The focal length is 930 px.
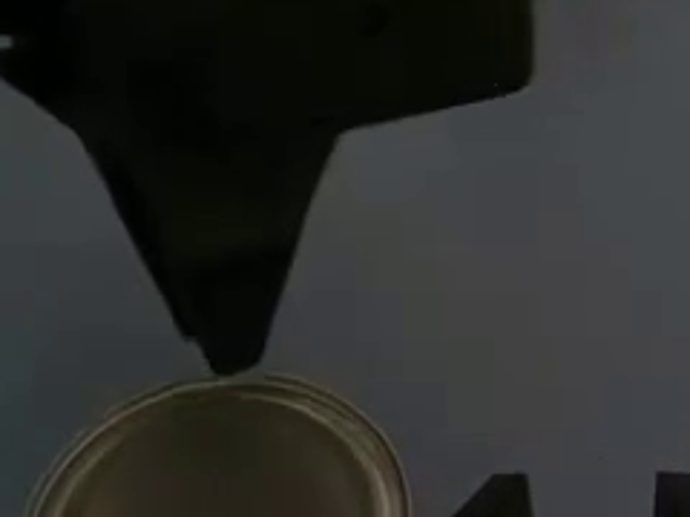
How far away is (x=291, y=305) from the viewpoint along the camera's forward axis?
0.302 metres

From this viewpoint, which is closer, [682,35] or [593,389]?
[593,389]

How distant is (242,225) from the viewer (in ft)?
0.683

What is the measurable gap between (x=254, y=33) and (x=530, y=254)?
205 mm

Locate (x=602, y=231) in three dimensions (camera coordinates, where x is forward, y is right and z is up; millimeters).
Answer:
(321, 90, 10)

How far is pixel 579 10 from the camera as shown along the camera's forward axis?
424 millimetres

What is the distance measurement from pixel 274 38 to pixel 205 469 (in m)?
0.133

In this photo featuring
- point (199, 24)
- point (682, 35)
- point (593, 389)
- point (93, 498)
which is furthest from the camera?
point (682, 35)

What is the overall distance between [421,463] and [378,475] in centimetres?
3.3

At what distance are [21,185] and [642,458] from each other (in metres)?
0.231

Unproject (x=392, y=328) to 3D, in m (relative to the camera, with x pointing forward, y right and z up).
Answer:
(0.293, 0.016, -0.022)

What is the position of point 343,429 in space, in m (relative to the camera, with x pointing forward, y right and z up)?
(0.235, 0.000, -0.043)

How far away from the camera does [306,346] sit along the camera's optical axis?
29.0cm

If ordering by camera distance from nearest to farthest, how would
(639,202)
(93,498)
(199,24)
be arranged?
(199,24), (93,498), (639,202)

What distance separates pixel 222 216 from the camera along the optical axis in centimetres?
20.4

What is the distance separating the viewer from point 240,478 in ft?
0.752

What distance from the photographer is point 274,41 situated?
0.417 feet

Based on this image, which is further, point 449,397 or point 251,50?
point 449,397

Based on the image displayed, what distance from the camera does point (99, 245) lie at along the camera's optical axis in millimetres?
325

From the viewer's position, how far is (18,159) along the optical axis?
1.180ft

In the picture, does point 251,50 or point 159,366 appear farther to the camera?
point 159,366

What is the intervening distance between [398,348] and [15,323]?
11.6 cm

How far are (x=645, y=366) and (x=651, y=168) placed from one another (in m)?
0.099
